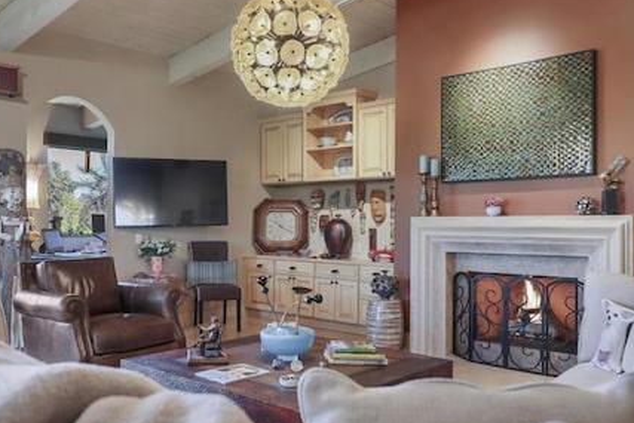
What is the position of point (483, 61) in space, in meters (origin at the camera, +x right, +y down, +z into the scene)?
(1.29, -1.17, 4.65)

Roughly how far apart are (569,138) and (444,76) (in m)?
1.13

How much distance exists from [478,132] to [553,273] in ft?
3.97

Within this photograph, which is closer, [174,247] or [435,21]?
[435,21]

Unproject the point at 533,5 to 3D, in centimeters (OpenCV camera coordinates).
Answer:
(159, -152, 443)

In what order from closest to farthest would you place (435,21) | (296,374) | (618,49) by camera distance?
(296,374) → (618,49) → (435,21)

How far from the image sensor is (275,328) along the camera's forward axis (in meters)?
2.84

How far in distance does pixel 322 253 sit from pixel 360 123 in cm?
151

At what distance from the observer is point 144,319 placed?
12.6ft

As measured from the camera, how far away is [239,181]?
6594 mm

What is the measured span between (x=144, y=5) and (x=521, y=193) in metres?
3.41

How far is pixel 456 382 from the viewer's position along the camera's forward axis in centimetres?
86

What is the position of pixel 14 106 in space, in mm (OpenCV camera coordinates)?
(-2562, -892, 4672)

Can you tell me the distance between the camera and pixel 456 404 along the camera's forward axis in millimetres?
801

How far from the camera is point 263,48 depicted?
3068 millimetres

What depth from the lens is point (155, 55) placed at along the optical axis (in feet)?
18.9

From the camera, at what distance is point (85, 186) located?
334 inches

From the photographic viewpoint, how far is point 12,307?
4.19m

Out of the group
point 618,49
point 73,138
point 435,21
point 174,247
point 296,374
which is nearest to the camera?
point 296,374

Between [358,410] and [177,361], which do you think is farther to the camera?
[177,361]

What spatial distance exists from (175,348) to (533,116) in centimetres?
309

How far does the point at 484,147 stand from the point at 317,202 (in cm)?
233

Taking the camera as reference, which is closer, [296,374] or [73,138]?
[296,374]
